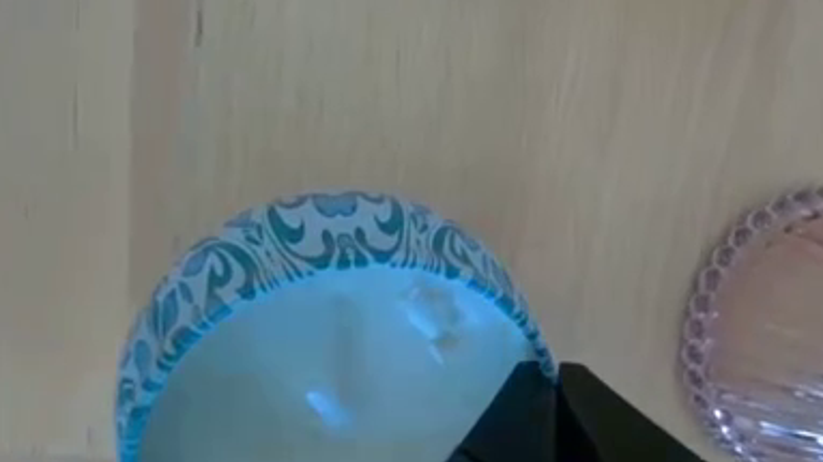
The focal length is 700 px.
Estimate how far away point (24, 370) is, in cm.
25.4
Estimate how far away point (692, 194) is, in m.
0.153
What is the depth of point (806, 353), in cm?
13.7
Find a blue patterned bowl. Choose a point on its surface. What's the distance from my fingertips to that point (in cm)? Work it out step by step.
Where the fingertips would meet: at (558, 395), depth: about 10.9 cm
Blue patterned bowl: at (334, 334), depth: about 9.9 cm
Ahead = object depth - fingertip depth = 9.9 - 10.9 = -1.0 cm
Right of the fingertips: about -3.3 cm
Down from the fingertips: about -1.0 cm
Distance = sqrt(ahead^2 + right^2 + down^2) = sqrt((-1.0)^2 + (-3.3)^2 + (-1.0)^2) = 3.6 cm
